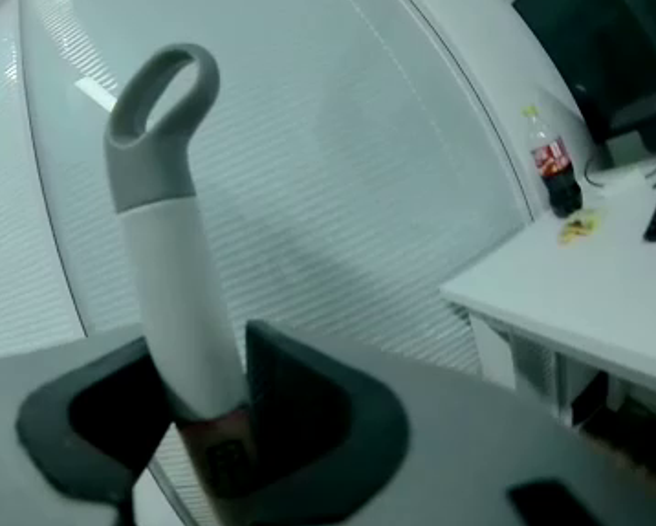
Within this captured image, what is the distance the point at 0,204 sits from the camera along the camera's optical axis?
1.332 ft

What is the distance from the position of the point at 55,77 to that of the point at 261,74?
0.602 m

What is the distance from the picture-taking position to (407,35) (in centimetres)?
59.8

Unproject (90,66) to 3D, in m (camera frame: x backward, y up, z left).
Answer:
(-0.418, 0.498, 0.592)

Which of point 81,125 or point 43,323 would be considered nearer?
point 81,125

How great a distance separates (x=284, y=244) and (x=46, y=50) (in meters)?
0.915

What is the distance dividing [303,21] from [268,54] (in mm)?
138

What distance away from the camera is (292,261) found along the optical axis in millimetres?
604

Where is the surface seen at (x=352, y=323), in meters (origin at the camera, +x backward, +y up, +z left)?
(-0.653, -0.133, -0.056)

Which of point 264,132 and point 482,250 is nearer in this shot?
point 264,132

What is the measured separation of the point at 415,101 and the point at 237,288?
0.603 meters

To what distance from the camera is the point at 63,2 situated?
338 millimetres

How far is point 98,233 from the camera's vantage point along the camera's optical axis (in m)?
0.496

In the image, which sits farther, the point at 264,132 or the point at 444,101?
the point at 444,101

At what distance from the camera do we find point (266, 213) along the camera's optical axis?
0.578m

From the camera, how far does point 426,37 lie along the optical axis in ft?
1.999

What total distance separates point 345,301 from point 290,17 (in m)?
0.700

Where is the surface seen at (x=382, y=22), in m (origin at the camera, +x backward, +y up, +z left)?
(-0.580, 0.595, -0.190)

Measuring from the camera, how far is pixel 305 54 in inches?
21.57

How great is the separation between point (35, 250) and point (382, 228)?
2.832ft

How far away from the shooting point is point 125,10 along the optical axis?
1.346 ft
